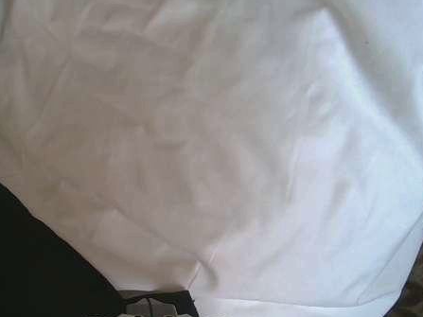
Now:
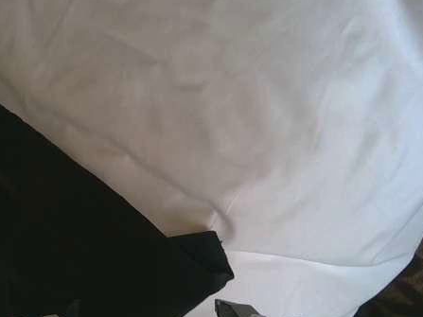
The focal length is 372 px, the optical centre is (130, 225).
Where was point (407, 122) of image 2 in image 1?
[374, 172]
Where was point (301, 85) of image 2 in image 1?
[271, 142]
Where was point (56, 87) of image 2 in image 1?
[50, 146]
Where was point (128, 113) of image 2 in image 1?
[115, 170]
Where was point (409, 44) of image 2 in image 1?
[367, 102]
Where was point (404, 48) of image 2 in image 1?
[363, 106]
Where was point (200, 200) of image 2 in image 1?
[184, 250]
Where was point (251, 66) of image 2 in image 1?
[225, 126]
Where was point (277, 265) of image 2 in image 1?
[262, 310]
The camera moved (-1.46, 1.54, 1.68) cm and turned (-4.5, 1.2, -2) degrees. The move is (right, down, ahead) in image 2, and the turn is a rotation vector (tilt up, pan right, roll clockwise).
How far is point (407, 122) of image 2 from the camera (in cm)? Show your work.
Match in image 1: (374, 172)
Lens distortion: small
Corrected for the turn = (374, 172) rotated by (4.5, -1.2, 2) degrees = (368, 151)
Parallax in x = 368 - 407 = -39 px
Pixels from centre = 368 - 130 = 238 px
Depth = (focal length · move right - pixels from centre · move ahead) / parallax = (372 · (-1.46) - 238 · 1.68) / (-39) = (-543.12 - 399.84) / (-39) = -942.96 / (-39) = 24.2 cm
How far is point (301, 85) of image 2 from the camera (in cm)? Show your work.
Match in image 1: (271, 142)
Lens distortion: small
Corrected for the turn = (271, 142) rotated by (4.5, -1.2, 2) degrees = (268, 116)
Parallax in x = 268 - 301 = -33 px
Pixels from centre = 268 - 130 = 138 px
Depth = (focal length · move right - pixels from centre · move ahead) / parallax = (372 · (-1.46) - 138 · 1.68) / (-33) = (-543.12 - 231.84) / (-33) = -774.96 / (-33) = 23.5 cm
